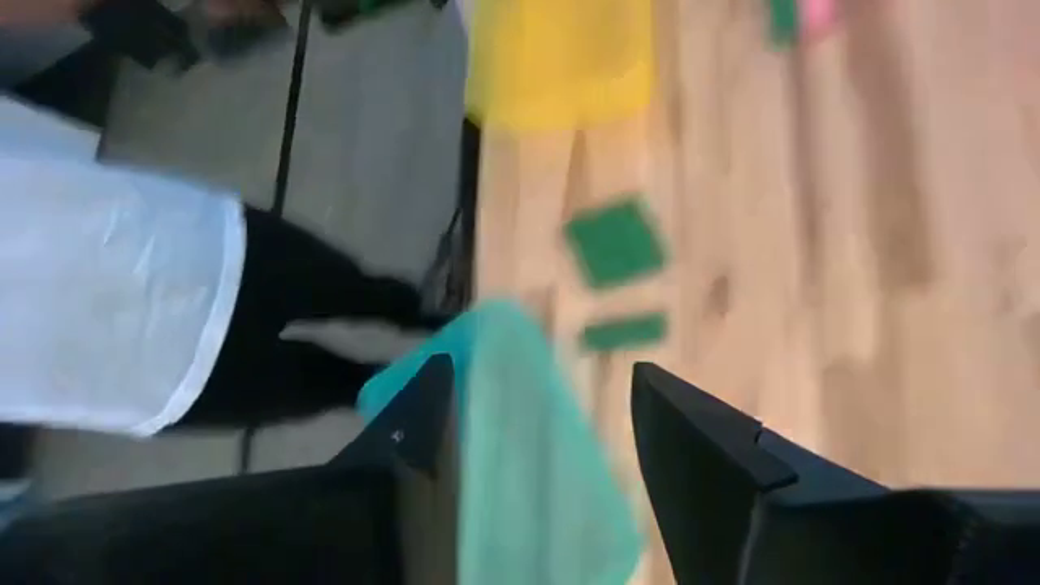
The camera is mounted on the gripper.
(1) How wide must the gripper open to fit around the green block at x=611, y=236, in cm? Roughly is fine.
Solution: about 8 cm
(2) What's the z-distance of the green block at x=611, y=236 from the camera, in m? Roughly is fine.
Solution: about 0.50 m
